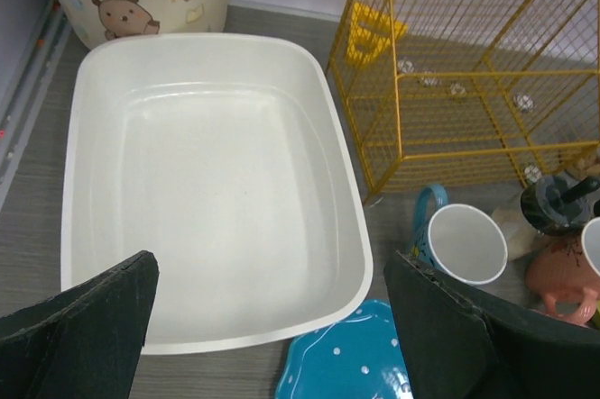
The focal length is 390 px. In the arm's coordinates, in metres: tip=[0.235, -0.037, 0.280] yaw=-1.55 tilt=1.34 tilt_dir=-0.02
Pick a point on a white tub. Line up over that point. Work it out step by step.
White tub: at (209, 176)
Going straight down, the gripper lands at: (244, 339)
Gap right in the image: about -0.045 m
Gap up in the image: about 0.200 m
Image right, in the arm's axes = (cos(yaw), sin(yaw)) = (cos(-1.55), sin(-1.55)) = (0.021, -1.000)
Image up, in the arm's axes = (-sin(yaw), cos(yaw)) = (1.000, 0.021)
Move = gap right * image right + gap up * image up = -0.045 * (0.021, -1.000) + 0.200 * (1.000, 0.021) = (0.199, 0.049) m
Target = tip + move = (0.235, -0.037) + (0.199, 0.049) = (0.434, 0.012) m
Distance to move = sqrt(0.199^2 + 0.049^2) = 0.205 m
Already lined up (within 0.02 m)? 0.205 >= 0.02, so no
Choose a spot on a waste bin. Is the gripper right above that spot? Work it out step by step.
Waste bin: at (106, 18)
Going straight down, the gripper lands at: (244, 339)
Gap right in the image: about -0.170 m
Gap up in the image: about 0.338 m
Image right, in the arm's axes = (cos(yaw), sin(yaw)) = (cos(-1.55), sin(-1.55)) = (0.021, -1.000)
Image up, in the arm's axes = (-sin(yaw), cos(yaw)) = (1.000, 0.021)
Move = gap right * image right + gap up * image up = -0.170 * (0.021, -1.000) + 0.338 * (1.000, 0.021) = (0.334, 0.177) m
Target = tip + move = (0.235, -0.037) + (0.334, 0.177) = (0.569, 0.140) m
Distance to move = sqrt(0.334^2 + 0.177^2) = 0.378 m
Lined up (within 0.02 m)? 0.378 >= 0.02, so no
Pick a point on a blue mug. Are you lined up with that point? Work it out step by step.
Blue mug: at (456, 240)
Going straight down, the gripper lands at: (244, 339)
Gap right in the image: about 0.224 m
Gap up in the image: about 0.111 m
Image right, in the arm's axes = (cos(yaw), sin(yaw)) = (cos(-1.55), sin(-1.55)) = (0.021, -1.000)
Image up, in the arm's axes = (-sin(yaw), cos(yaw)) = (1.000, 0.021)
Move = gap right * image right + gap up * image up = 0.224 * (0.021, -1.000) + 0.111 * (1.000, 0.021) = (0.116, -0.222) m
Target = tip + move = (0.235, -0.037) + (0.116, -0.222) = (0.351, -0.259) m
Distance to move = sqrt(0.116^2 + (-0.222)^2) = 0.250 m
Lined up (within 0.02 m)? 0.250 >= 0.02, so no
